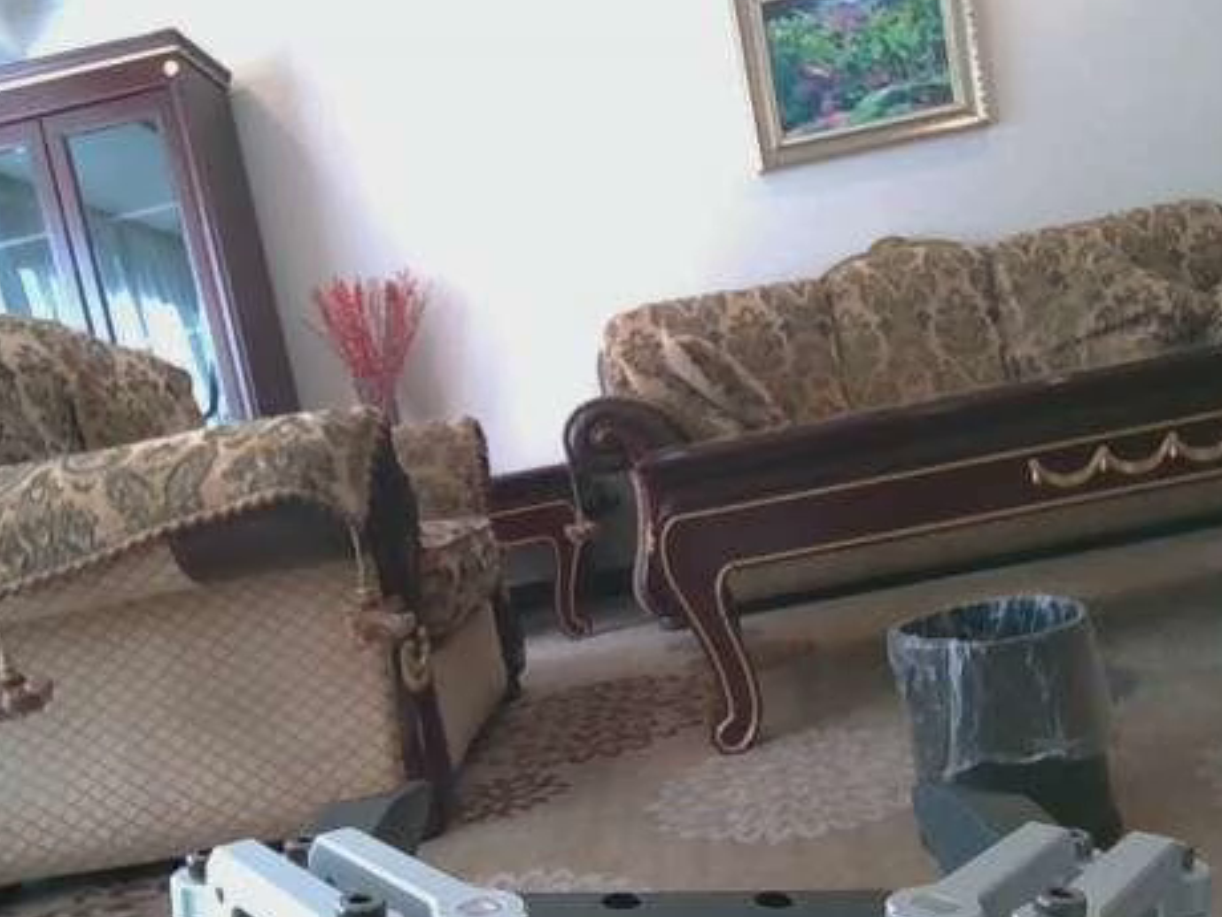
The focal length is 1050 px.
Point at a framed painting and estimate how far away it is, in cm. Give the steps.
Location: (856, 41)
Edge pixels: (747, 73), (974, 27)
Size in the image = √((974 − 747)² + (73 − 27)²) = 232 px
Physical size ≈ 77.1 cm
Distance from the camera = focal length × physical size ÷ size in the image = 1050 × 77.1 ÷ 232 = 348.9 cm
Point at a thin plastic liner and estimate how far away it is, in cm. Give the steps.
Location: (1002, 681)
Edge pixels: (904, 697), (1104, 673)
Size in the image = √((1104 − 904)² + (697 − 673)²) = 201 px
Physical size ≈ 21.6 cm
Distance from the camera = focal length × physical size ÷ size in the image = 1050 × 21.6 ÷ 201 = 112.8 cm
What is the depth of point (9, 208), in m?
3.389
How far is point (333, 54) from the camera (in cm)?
363.8
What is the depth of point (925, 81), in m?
3.545
